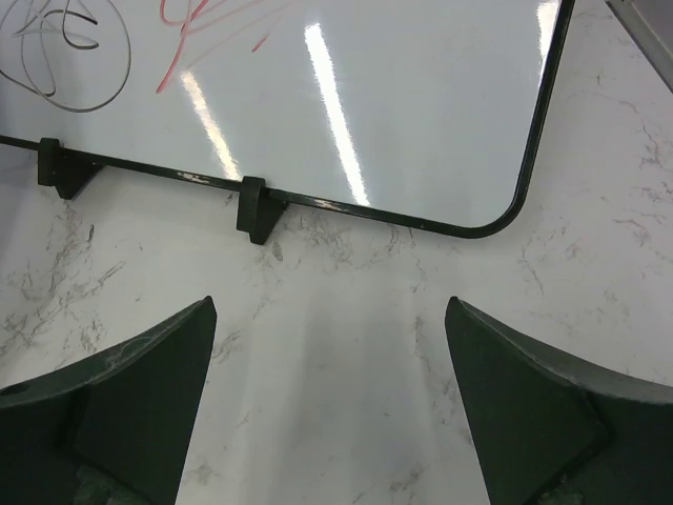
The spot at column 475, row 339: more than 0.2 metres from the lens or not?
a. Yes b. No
b. No
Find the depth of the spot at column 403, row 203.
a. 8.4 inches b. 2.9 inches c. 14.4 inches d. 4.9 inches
a. 8.4 inches
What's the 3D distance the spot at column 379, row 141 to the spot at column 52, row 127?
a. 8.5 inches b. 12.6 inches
a. 8.5 inches
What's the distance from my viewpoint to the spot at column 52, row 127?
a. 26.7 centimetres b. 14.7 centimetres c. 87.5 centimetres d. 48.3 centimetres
a. 26.7 centimetres
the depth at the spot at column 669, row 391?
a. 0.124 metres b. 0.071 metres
b. 0.071 metres
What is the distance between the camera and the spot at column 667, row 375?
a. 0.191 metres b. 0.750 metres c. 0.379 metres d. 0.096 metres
a. 0.191 metres
